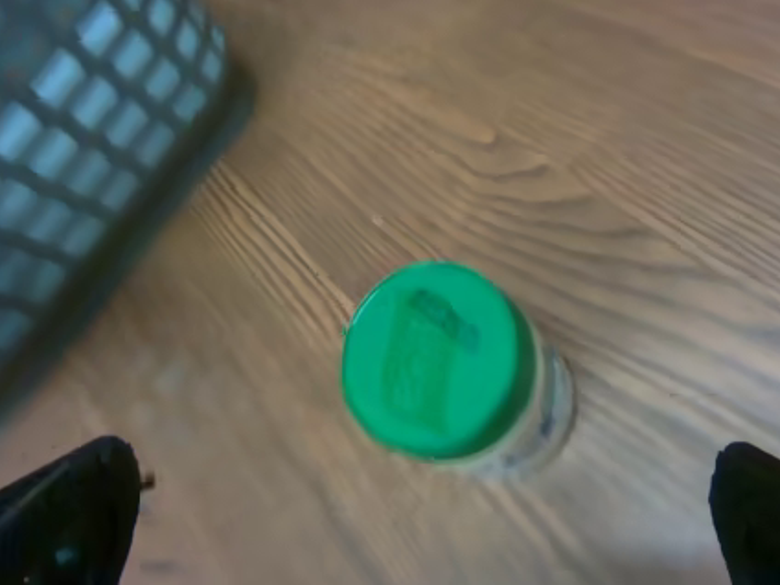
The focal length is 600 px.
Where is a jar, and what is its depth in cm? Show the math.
Pixel: (440, 365)
Edge pixels: (389, 447), (523, 313)
Apparent size = sqrt((523 - 389)^2 + (447 - 313)^2) = 190 px
True size: about 6.1 cm
Distance from the camera = focal length * true size / apparent size = 600 * 6.1 / 190 = 19.3 cm
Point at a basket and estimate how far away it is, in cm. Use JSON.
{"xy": [11, 162], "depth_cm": 31.8}
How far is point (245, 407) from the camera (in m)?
0.327
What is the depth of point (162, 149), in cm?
38.1
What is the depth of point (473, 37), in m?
0.367
